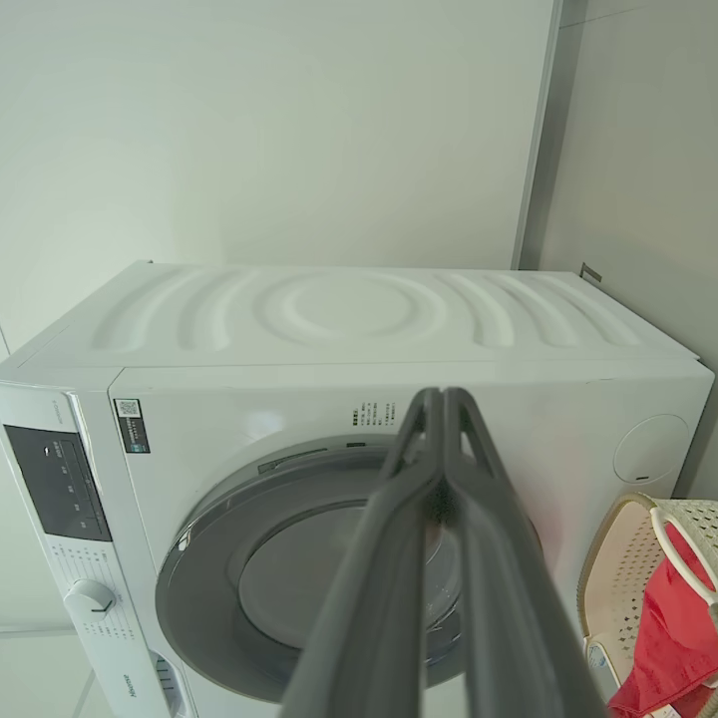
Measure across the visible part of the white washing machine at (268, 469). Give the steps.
True span ≈ 85.5 cm
Opposite edges: (41, 538), (681, 346)
Apparent span = √((681 − 41)² + (538 − 346)²) = 668 px
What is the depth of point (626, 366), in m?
0.603
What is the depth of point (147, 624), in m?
0.645
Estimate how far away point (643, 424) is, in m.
0.610
